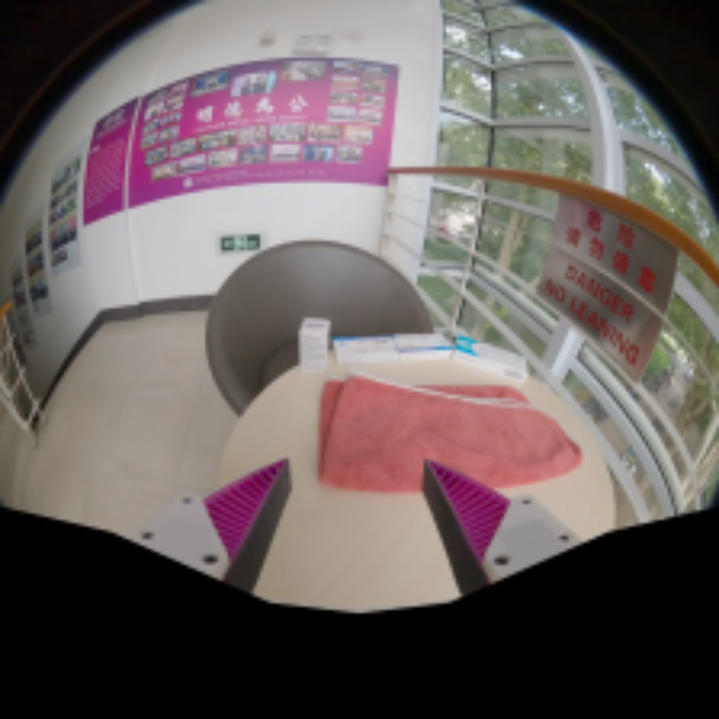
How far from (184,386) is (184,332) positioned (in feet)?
2.25

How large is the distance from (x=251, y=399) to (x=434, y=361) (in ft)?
1.83

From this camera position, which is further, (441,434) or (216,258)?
(216,258)

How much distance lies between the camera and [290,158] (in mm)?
1651

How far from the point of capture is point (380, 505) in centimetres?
27.5

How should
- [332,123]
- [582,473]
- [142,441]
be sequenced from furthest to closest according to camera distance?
[332,123], [142,441], [582,473]

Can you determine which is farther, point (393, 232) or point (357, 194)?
point (393, 232)

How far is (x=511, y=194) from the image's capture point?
1824mm

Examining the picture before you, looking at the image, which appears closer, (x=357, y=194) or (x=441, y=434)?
(x=441, y=434)

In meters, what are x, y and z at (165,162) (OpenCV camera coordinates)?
(-1.546, -1.559, 1.343)

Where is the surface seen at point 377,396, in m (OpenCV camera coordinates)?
(0.024, 0.053, 0.393)

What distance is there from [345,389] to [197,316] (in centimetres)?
224.2

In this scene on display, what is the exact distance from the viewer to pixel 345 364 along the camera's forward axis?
475 mm

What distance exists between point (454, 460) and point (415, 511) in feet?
0.25

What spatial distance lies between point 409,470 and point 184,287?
98.24 inches

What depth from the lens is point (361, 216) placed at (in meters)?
2.04

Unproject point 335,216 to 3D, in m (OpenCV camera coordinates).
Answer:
(-0.193, -1.113, 2.005)

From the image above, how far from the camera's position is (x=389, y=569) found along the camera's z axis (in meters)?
0.21

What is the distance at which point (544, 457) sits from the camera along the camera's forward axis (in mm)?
308

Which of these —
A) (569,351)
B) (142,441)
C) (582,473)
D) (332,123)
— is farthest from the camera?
(332,123)

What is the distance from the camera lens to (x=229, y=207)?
177.8 centimetres

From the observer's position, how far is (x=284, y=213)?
1.92m

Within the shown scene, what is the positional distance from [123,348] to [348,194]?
2179 mm
